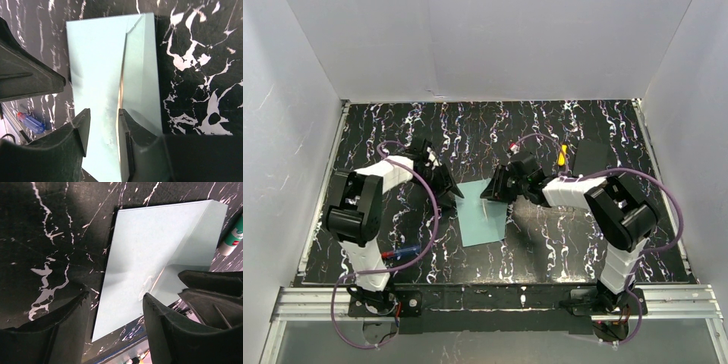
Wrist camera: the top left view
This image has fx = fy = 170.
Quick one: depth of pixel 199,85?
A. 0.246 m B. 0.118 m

B

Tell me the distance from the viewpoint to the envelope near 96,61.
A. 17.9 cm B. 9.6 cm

A

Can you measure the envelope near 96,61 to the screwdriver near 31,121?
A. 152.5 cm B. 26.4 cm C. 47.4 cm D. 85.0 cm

B

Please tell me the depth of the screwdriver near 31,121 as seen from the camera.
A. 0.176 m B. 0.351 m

B

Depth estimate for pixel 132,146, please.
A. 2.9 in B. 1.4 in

A

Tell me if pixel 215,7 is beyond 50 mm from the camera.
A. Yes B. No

A

